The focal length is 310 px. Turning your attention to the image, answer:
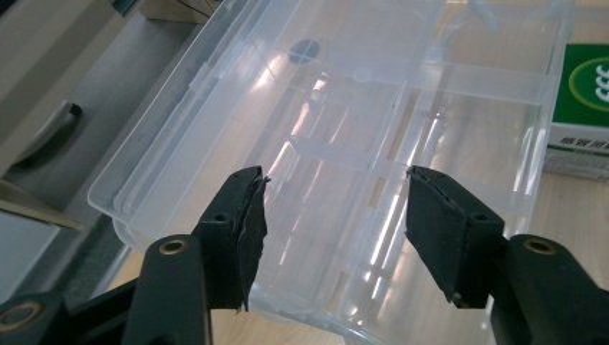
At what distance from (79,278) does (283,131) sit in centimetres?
118.8

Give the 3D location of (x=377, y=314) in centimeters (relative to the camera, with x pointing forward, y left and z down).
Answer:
(29.1, -6.7, 13.3)

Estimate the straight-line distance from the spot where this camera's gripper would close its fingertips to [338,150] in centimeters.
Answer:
27.0

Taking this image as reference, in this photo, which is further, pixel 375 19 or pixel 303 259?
pixel 375 19

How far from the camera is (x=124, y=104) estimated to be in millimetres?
1511

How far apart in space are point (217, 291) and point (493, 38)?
1.465ft

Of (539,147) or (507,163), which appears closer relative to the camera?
(539,147)

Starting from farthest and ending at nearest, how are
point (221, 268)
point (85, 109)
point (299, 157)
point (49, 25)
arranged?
point (85, 109) → point (49, 25) → point (299, 157) → point (221, 268)

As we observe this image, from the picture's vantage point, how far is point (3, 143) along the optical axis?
3.284 ft

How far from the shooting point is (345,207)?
13.58 inches

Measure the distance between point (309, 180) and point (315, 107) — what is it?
10.7cm

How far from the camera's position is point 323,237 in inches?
13.25

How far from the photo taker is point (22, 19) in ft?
3.163

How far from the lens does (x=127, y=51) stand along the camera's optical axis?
5.601ft

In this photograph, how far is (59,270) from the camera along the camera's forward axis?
1.180 m

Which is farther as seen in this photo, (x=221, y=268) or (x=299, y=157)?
(x=299, y=157)

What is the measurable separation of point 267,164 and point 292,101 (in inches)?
3.89

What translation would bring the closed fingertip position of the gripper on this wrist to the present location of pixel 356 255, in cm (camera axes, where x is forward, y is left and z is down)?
(20.6, -4.3, 7.8)

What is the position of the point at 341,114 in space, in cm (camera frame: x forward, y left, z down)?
(40.1, -4.6, -7.4)

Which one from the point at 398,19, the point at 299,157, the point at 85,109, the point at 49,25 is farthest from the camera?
the point at 85,109

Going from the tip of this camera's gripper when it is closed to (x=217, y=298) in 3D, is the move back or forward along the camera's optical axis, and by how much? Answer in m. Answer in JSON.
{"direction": "back", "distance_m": 0.037}

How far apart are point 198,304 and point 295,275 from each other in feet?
0.948

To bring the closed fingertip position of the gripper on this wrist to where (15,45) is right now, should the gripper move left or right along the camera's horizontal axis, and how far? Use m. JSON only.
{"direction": "left", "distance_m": 0.913}

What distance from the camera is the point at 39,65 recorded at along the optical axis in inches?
40.48

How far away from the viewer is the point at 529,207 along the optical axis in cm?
29.1

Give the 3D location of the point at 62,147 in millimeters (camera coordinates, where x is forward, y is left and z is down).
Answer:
(1497, 1176, -120)

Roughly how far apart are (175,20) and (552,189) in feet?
6.219
